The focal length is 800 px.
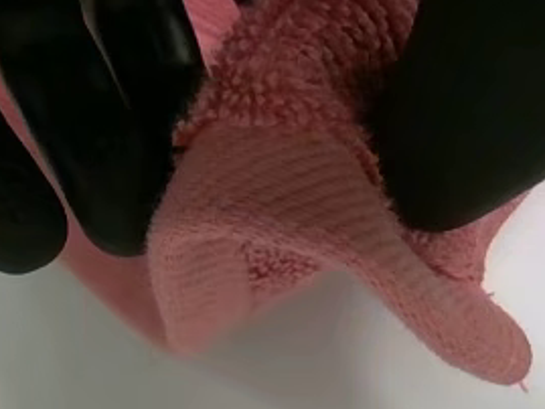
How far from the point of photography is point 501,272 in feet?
0.66

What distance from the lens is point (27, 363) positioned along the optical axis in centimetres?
20.4

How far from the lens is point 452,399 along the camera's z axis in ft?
0.63

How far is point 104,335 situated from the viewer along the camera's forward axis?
0.672ft

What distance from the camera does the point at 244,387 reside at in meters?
0.20

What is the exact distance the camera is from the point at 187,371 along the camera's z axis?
199 millimetres

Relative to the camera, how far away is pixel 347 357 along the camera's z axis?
0.647ft

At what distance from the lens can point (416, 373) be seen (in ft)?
0.64
